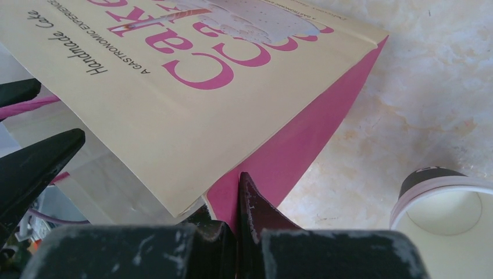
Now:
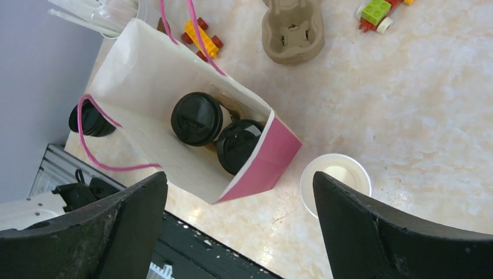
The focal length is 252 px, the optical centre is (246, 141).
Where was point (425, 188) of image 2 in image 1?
out of view
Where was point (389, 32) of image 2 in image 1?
out of view
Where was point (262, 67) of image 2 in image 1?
out of view
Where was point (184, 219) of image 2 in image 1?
hidden
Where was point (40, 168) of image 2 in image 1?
hidden
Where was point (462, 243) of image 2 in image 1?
on the gripper
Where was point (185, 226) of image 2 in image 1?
hidden
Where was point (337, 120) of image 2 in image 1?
[472, 91]
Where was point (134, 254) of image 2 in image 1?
on the gripper
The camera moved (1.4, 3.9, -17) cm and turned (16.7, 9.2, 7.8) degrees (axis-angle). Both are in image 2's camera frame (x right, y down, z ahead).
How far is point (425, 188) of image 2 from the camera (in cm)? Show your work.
In image 1: out of view, so can't triangulate
Estimated depth ≈ 40.8 cm
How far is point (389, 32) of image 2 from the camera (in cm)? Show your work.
In image 1: out of view, so can't triangulate
Estimated depth ≈ 44.9 cm
